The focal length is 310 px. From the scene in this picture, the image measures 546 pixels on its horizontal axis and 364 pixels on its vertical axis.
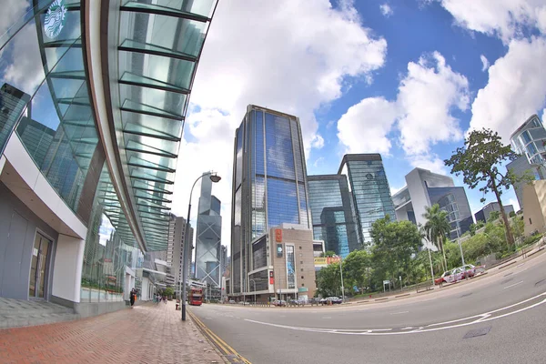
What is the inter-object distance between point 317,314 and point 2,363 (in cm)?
1917

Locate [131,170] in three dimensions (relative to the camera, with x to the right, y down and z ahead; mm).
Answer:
(-7653, -615, 16625)

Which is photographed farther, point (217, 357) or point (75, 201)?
point (75, 201)

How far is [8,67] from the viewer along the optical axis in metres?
4.47

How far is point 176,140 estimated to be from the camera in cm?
1271

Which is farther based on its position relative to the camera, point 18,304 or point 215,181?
point 215,181

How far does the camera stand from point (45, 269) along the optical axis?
1206cm

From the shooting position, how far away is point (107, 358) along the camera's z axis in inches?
243

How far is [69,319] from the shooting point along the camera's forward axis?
11.2 metres

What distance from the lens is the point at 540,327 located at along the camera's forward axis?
5.82m

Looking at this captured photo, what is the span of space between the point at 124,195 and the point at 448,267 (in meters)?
60.4

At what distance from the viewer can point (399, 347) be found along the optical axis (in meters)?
6.61

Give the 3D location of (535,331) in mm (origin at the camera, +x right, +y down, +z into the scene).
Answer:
(4804, 2739, 5625)

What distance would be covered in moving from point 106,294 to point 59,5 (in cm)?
1822

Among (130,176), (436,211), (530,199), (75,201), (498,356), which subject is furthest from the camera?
(436,211)

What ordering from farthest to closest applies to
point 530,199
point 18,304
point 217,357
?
point 530,199, point 18,304, point 217,357

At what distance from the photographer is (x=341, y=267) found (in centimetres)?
6881

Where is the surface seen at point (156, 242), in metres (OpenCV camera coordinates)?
(-14.04, 7.27, 36.91)

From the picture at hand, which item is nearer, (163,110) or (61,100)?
(61,100)

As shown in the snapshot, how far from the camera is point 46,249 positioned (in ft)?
39.7

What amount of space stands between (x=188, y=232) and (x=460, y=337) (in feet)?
52.4

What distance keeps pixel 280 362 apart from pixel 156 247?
119 feet

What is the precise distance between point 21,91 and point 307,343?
8863 mm
